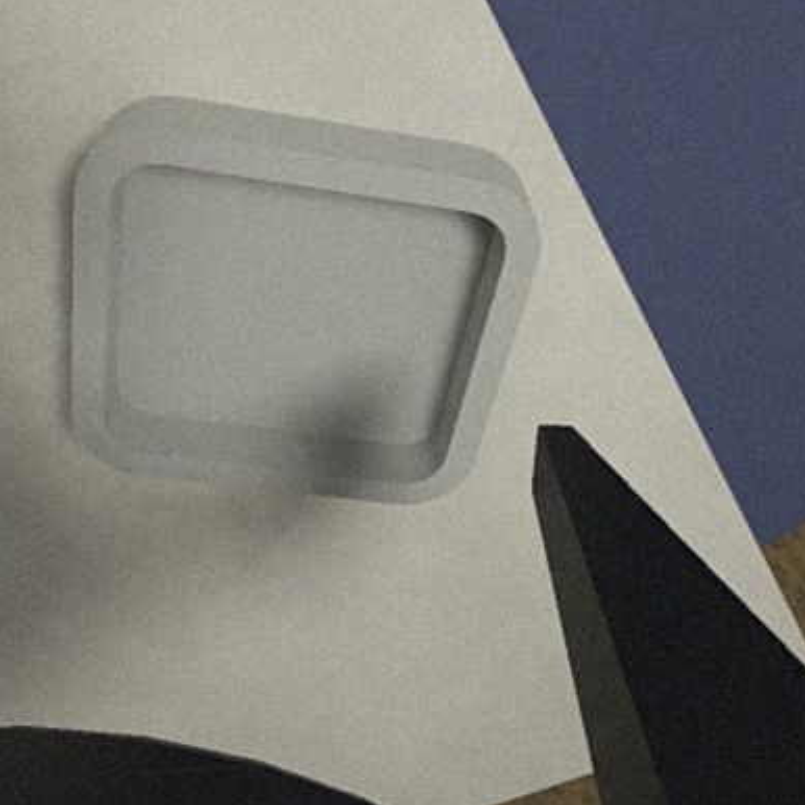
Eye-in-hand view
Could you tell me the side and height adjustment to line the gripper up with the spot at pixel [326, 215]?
0.8 centimeters to the right and 1.7 centimeters up
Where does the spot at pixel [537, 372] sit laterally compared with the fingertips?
5.8 centimeters to the right
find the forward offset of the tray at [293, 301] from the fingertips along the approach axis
about 7.1 centimeters
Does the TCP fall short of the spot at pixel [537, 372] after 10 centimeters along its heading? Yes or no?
no
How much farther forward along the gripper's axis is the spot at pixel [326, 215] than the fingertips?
about 6.7 centimeters
